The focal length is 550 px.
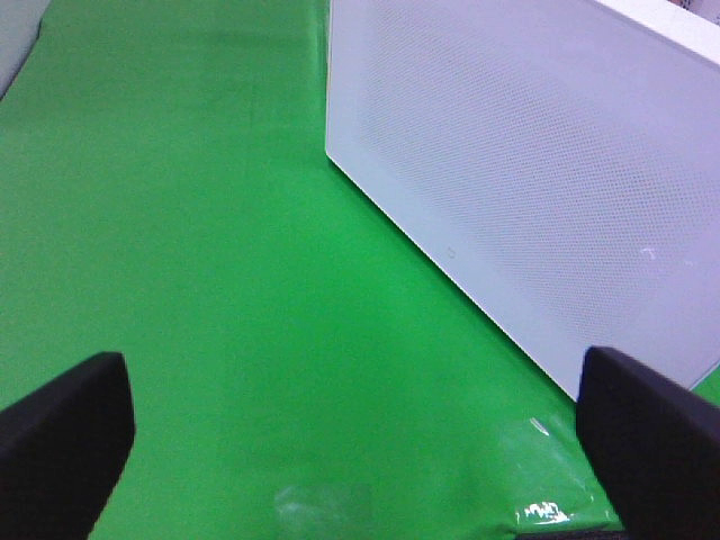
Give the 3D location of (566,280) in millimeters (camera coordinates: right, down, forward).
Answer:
(133, 22, 356)

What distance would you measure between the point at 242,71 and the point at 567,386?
505 millimetres

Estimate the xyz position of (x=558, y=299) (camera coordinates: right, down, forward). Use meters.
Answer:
(0.133, 0.036, 0.369)

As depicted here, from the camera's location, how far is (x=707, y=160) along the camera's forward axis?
25.1 cm

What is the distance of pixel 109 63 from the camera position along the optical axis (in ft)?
2.191

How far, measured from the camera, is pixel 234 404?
1.287 feet

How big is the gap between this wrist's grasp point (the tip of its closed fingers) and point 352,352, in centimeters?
30.8

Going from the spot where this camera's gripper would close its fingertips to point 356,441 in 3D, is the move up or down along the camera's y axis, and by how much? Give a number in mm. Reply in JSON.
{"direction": "down", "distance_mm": 102}

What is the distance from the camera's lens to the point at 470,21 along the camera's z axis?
0.333m

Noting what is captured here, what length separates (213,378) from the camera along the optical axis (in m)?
0.404

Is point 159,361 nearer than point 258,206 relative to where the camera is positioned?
Yes

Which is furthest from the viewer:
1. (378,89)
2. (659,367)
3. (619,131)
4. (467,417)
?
(378,89)

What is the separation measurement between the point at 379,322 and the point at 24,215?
0.332 metres

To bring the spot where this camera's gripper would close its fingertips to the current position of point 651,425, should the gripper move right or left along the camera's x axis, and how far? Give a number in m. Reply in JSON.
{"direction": "right", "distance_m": 0.050}

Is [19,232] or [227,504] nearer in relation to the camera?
[227,504]

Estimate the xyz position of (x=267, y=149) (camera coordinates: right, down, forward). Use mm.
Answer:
(-95, -101, 580)

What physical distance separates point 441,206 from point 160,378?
0.804 feet

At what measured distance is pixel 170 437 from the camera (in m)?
0.375

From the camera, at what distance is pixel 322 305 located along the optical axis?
1.485 ft

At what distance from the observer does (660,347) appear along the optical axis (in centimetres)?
31.7

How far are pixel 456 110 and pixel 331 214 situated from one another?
0.184 m

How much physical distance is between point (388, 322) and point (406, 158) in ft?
0.435

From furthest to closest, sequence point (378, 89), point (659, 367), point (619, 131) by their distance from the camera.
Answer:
1. point (378, 89)
2. point (659, 367)
3. point (619, 131)

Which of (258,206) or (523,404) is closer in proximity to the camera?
(523,404)

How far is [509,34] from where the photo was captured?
0.313 meters

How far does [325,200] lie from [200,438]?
24.6cm

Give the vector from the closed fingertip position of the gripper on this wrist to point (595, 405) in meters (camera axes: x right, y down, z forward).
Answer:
(0.049, 0.001, -0.006)
